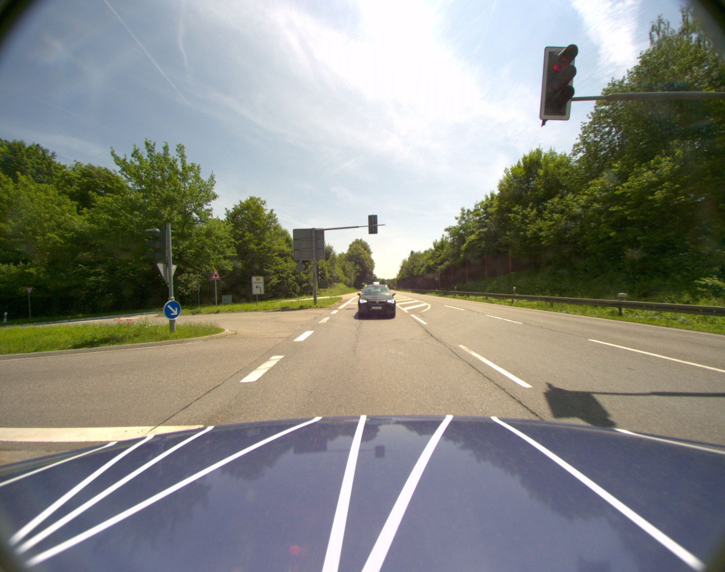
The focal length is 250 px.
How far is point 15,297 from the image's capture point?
25922mm

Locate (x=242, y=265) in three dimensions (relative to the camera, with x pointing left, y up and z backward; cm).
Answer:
(1746, 332, -3669)

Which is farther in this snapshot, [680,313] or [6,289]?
[6,289]

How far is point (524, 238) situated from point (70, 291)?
46.8m

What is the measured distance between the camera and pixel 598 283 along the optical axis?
16.0 meters

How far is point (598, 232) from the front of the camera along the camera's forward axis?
1553 cm

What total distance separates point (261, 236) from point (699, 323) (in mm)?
39033

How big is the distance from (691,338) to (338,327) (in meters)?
11.0

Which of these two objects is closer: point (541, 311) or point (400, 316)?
point (400, 316)

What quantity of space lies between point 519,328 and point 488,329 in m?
1.12

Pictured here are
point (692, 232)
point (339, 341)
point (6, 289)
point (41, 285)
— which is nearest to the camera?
point (339, 341)

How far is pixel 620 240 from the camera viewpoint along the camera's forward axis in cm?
1415

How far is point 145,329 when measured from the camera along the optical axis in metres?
8.45

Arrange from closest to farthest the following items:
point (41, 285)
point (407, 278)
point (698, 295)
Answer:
point (698, 295) → point (41, 285) → point (407, 278)

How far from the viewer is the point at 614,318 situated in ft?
36.5

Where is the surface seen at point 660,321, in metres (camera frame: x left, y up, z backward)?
(-12.04, -1.33, -10.33)

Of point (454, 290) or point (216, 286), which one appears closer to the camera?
point (216, 286)

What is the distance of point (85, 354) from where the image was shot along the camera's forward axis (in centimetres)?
681

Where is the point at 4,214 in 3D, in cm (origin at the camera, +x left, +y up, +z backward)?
(2897, 599, -2049)

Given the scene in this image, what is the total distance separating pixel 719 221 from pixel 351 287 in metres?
69.3

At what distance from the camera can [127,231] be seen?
76.6 ft

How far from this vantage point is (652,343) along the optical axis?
686 cm

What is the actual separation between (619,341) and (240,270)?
114 ft
